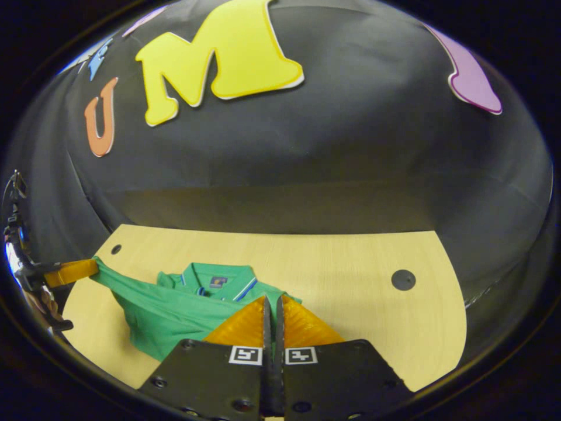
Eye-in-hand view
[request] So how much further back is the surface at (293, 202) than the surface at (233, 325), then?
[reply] 27.0 cm.
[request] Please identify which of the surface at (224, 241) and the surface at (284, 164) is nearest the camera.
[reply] The surface at (284, 164).
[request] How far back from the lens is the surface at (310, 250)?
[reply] 39.3 cm.
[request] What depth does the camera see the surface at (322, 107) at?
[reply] 21.9 cm.
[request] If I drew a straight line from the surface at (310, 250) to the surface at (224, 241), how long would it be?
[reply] 21.4 cm.
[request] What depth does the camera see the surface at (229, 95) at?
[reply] 23.2 cm.
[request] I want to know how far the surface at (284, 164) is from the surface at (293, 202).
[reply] 9.3 cm.
